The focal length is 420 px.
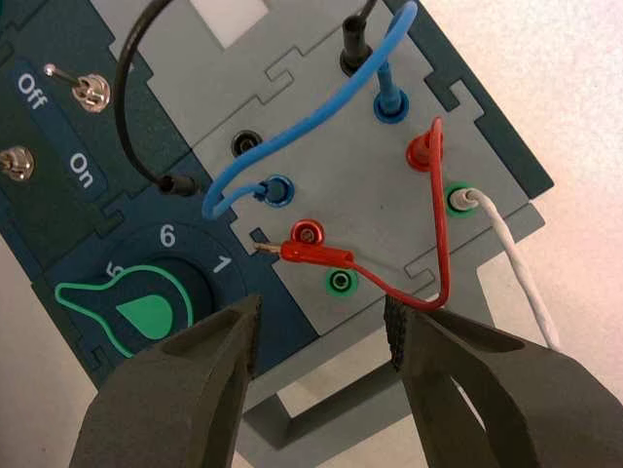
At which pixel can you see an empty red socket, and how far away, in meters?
(310, 232), 0.171 meters

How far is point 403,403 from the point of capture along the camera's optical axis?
0.558 ft

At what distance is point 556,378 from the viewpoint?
0.08 metres

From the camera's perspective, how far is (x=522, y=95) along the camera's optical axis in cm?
23.2

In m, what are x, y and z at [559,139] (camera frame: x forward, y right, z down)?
(0.231, 0.137, -0.052)

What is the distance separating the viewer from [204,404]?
0.08 metres

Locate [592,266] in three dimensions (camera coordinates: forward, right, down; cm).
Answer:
(23.3, 15.6, 1.8)

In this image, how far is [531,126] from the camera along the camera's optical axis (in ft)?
0.76

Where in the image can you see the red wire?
(440, 235)

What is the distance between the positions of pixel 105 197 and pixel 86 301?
0.05m

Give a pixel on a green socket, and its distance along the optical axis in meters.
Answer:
(340, 283), 0.171 meters

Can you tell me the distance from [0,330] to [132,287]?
0.23 m

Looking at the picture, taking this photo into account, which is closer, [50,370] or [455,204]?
[455,204]

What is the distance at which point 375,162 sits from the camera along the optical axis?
16.5cm

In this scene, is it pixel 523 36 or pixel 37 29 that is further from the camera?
pixel 523 36

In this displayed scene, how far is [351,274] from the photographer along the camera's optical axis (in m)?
0.17

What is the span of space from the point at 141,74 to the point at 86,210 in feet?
0.22

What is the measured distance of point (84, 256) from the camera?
0.19 m

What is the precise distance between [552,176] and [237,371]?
20.7cm

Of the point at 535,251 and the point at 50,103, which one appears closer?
the point at 50,103
